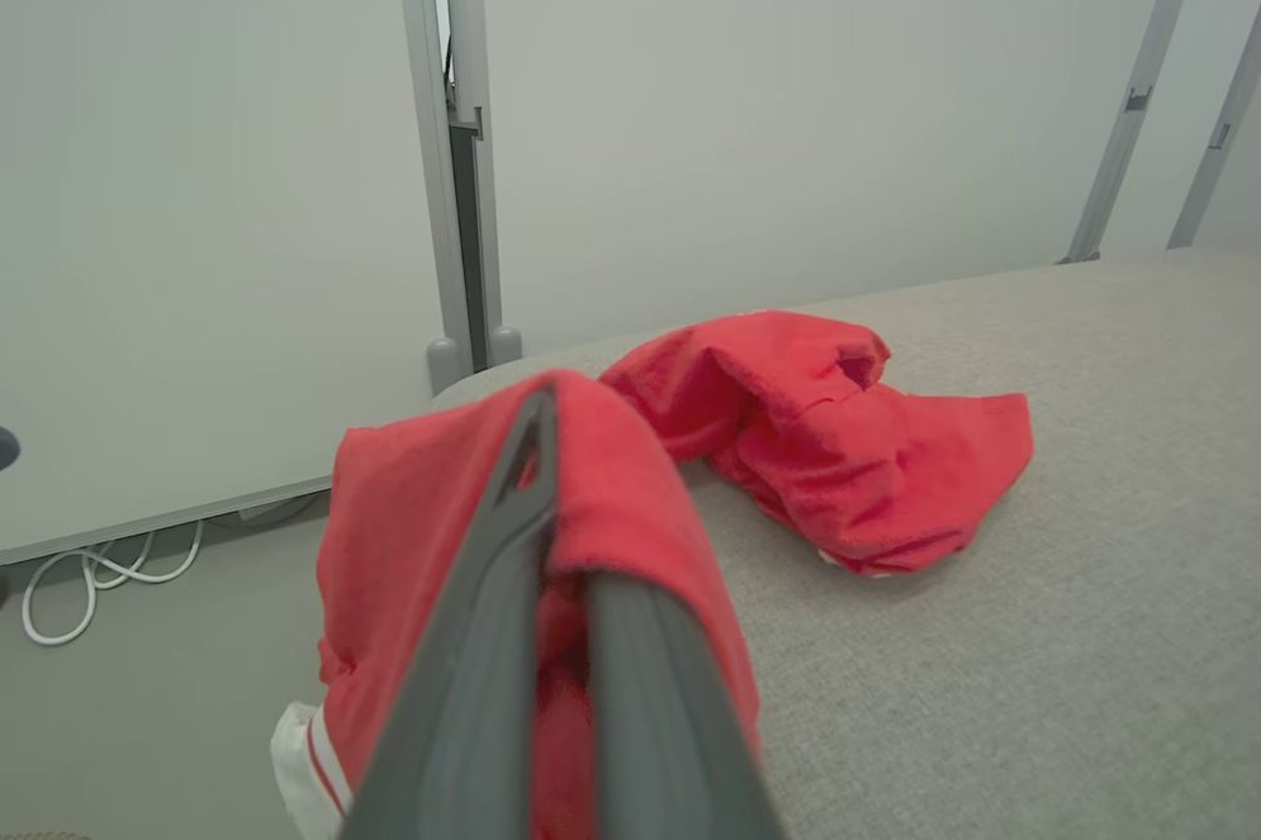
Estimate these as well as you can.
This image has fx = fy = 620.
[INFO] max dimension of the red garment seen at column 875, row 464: 6.4 inches
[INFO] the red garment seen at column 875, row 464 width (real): 3.9 inches
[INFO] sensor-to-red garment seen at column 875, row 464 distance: 9.3 inches
